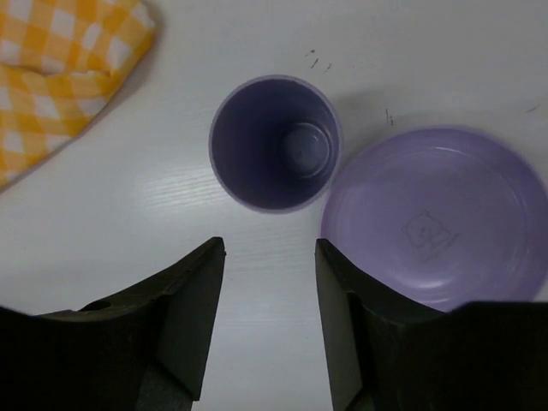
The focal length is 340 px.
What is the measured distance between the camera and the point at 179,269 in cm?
10.5

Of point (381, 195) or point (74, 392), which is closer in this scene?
point (74, 392)

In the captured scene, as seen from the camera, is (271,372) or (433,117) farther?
(271,372)

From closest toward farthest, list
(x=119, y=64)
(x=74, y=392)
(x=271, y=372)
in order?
(x=74, y=392)
(x=119, y=64)
(x=271, y=372)

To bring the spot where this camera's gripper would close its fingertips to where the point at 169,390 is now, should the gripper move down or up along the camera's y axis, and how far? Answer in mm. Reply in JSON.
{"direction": "down", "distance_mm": 27}

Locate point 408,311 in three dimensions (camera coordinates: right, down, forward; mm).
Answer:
(27, 23, 71)

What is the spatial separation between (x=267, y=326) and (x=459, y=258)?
0.206 metres

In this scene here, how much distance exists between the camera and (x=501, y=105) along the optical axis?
29.3 centimetres

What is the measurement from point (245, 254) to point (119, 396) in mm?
295

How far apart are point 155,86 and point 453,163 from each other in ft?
1.006

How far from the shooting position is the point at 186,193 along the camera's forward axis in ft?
1.179

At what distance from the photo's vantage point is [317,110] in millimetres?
261

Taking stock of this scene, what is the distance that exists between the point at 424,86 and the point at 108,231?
365 mm

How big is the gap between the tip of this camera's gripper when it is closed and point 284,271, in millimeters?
209

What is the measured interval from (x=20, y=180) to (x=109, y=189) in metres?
0.120

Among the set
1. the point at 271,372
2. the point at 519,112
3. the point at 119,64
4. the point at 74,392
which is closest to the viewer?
the point at 74,392

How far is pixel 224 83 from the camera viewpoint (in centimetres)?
33.8

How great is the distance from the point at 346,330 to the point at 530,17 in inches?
13.27

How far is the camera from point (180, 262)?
0.359 feet

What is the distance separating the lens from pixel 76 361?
50mm

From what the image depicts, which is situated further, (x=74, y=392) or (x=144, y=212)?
(x=144, y=212)

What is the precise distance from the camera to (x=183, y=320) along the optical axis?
91mm

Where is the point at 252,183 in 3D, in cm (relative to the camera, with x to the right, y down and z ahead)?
(-2.2, -1.4, 25.1)

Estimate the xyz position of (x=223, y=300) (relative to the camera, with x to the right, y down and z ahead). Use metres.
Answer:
(-0.064, 0.107, 0.368)

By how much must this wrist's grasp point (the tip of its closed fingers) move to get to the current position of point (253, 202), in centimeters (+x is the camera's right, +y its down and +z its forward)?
(-1.3, -1.9, 6.9)

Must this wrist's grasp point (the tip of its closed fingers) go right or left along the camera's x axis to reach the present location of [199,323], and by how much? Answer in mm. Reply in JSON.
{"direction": "left", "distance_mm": 21}

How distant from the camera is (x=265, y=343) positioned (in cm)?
36.6
